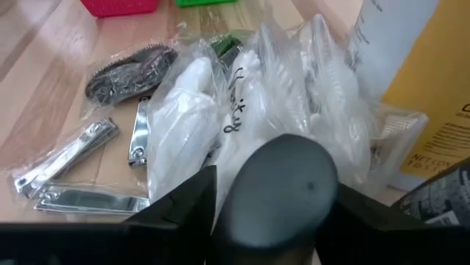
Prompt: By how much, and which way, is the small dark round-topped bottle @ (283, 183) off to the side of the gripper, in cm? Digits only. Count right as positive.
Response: +0.4

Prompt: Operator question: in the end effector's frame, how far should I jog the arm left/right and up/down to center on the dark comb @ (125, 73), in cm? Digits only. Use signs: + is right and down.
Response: -12.3, -2.7

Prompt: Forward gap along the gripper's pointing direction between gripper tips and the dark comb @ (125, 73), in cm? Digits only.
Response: 15.1

